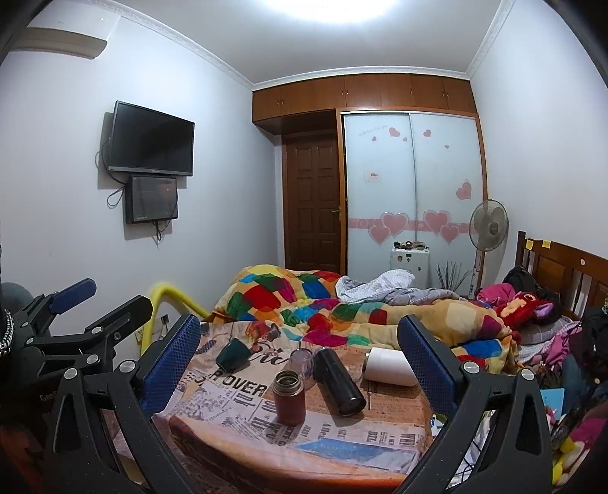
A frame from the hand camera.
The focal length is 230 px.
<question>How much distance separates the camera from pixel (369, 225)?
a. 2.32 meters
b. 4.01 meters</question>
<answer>a</answer>
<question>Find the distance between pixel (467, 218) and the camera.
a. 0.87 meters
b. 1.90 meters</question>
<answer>b</answer>
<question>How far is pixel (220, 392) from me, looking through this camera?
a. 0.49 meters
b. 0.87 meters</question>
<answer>a</answer>
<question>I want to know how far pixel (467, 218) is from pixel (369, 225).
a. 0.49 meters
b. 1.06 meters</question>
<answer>b</answer>
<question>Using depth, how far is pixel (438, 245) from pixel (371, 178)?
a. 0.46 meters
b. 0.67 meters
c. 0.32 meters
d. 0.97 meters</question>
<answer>d</answer>
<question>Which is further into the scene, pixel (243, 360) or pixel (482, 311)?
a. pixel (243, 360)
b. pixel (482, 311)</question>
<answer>b</answer>
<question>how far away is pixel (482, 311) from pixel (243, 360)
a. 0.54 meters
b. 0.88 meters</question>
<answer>b</answer>
